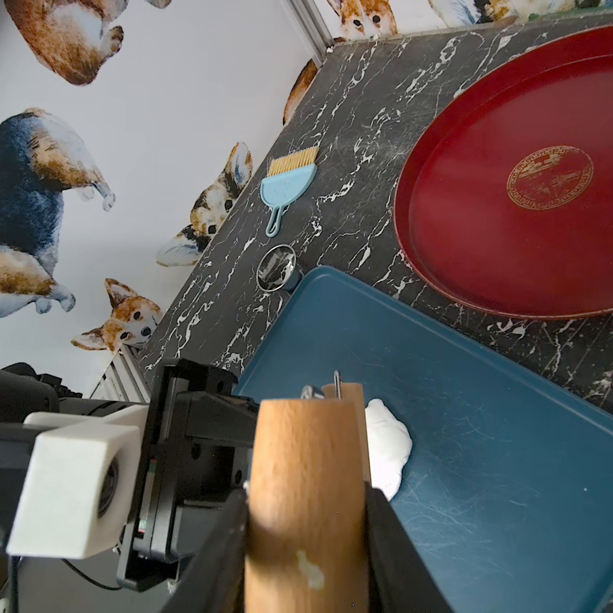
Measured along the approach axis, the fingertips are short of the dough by 176 mm.
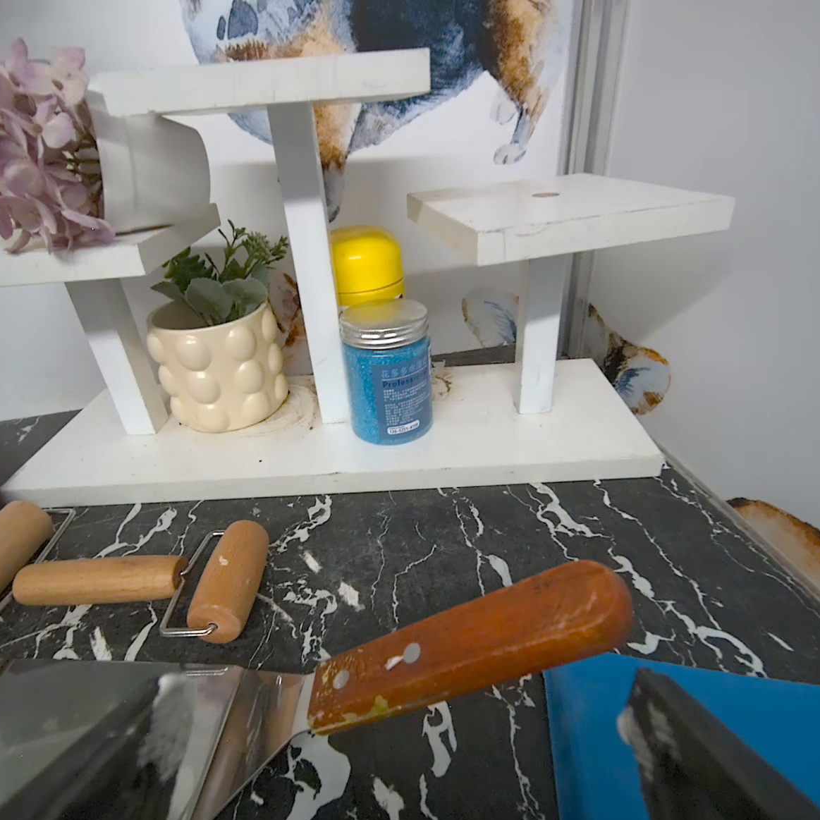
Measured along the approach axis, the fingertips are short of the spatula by 43 mm.
